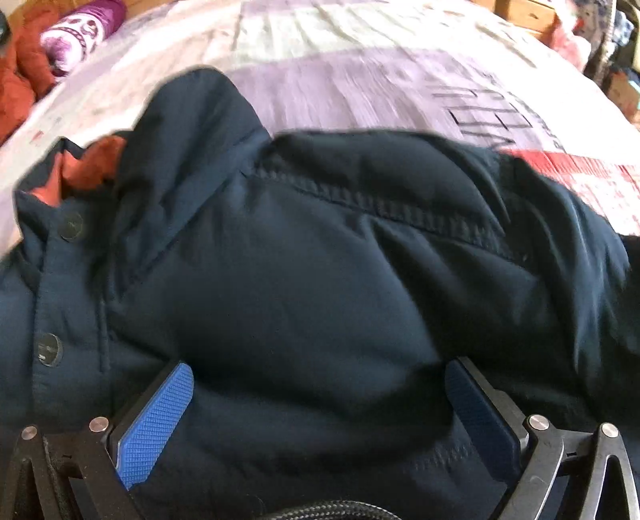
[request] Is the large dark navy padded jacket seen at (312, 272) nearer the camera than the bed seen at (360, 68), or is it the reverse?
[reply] The large dark navy padded jacket
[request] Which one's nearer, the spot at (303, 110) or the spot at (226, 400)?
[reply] The spot at (226, 400)
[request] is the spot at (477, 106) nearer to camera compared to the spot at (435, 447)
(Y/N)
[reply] N
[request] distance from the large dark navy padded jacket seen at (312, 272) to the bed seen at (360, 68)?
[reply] 220 mm
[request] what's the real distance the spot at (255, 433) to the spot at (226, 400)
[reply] 20 mm
